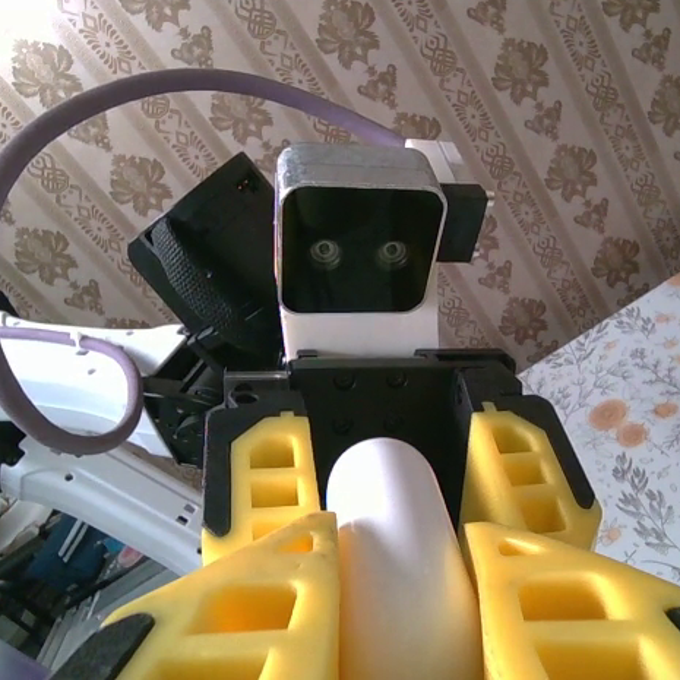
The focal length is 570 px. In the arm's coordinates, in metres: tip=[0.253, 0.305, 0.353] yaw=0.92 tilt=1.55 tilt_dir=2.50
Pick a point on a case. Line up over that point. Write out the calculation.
Case: pixel (391, 550)
Spot straight below the gripper: (409, 546)
Offset right in the picture ≈ 0.001 m
Offset up in the picture ≈ -0.008 m
Picture right, in the arm's axes = (cos(yaw), sin(yaw)) = (cos(0.92), sin(0.92)) = (0.606, 0.796)
Picture up, in the arm's axes = (-sin(yaw), cos(yaw)) = (-0.796, 0.606)
Move = offset right × picture right + offset up × picture up = 0.001 × (0.606, 0.796) + (-0.008) × (-0.796, 0.606) = (0.007, -0.004) m
New position = tip + move = (0.253, 0.305) + (0.007, -0.004) = (0.260, 0.301) m
Distance to move = √(0.007² + (-0.004)²) = 0.008 m
Lined up already (within 0.02 m)? 0.008 < 0.02, so yes
